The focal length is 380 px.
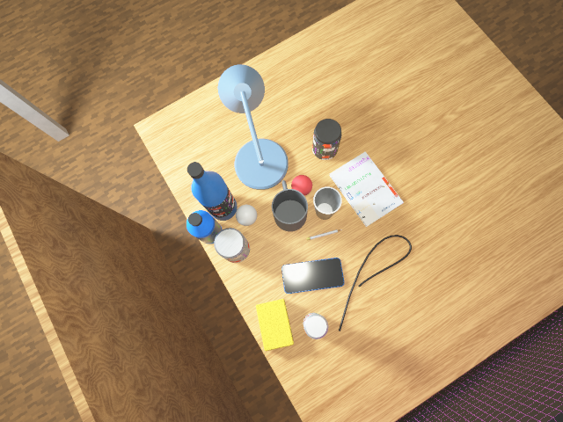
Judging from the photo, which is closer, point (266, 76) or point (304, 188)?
point (304, 188)

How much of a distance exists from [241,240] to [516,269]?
701mm

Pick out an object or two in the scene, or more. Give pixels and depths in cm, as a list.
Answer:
- book (366, 189): 102.0 cm
- can (315, 325): 82.4 cm

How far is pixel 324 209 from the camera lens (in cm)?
101.9

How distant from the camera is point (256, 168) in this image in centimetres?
104.0

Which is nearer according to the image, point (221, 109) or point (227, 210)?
point (227, 210)

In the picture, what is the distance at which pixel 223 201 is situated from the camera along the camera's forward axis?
88.9 centimetres

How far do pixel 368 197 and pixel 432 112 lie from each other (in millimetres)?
318

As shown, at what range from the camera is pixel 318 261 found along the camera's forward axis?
3.223 feet

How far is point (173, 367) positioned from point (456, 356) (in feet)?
2.660

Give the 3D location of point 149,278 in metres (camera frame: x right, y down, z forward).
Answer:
(-0.503, 0.255, 1.441)

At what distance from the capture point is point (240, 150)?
3.460 feet

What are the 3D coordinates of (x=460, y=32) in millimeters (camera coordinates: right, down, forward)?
(536, -536, 1137)

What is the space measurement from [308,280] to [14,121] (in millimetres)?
1977

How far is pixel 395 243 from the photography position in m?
0.994

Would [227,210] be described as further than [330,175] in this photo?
No

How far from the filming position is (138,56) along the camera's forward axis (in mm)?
2124

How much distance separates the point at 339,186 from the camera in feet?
3.363
